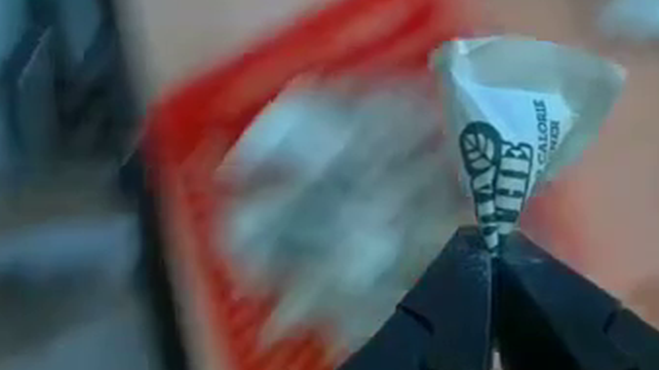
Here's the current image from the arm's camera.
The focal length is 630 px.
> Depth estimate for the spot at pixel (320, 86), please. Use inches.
8.7
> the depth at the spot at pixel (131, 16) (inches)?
12.0
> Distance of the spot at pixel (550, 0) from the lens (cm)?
21.4
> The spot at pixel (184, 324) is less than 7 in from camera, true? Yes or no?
No.
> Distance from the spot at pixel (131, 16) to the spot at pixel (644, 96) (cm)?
22.8
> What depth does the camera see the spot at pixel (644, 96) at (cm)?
20.0
